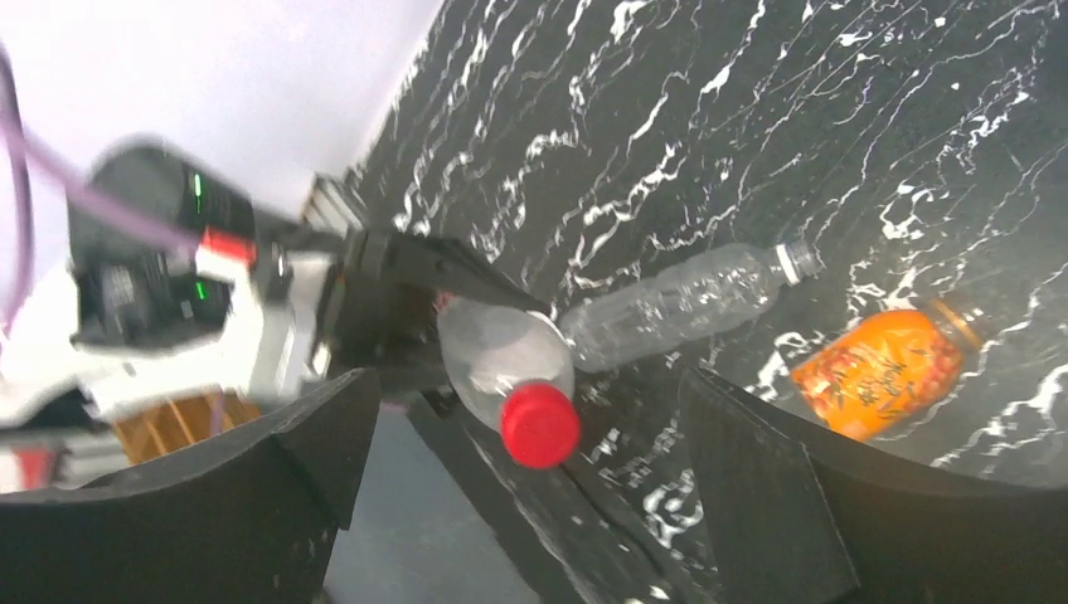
Is the 4.6 cm finger gap wide enough to fit the cap located at x=539, y=418?
Yep.
From the labelled bottle located at x=505, y=355, in which camera directions and by how much does the cap located at x=539, y=418 lie? Left/right, up/down, forward/back please. Round it.
Right: 2 cm, down: 2 cm, back: 5 cm.
